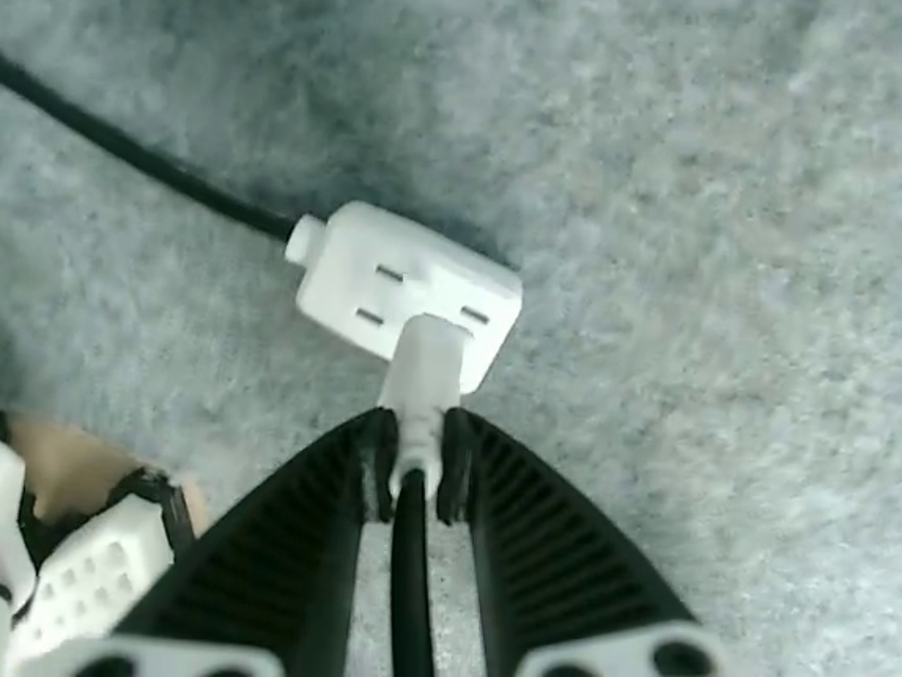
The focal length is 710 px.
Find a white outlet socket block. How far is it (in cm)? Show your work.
Position in the image: (381, 271)
Opposite edges: (291, 236), (502, 342)
Size in pixels = sqrt((502 - 291)^2 + (342 - 236)^2) = 236 px
Actual size ≈ 5.7 cm
Distance from the camera = focal length * actual size / size in pixels = 710 * 5.7 / 236 = 17.1 cm
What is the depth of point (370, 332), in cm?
16.8
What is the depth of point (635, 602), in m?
0.08
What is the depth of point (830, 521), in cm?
19.6
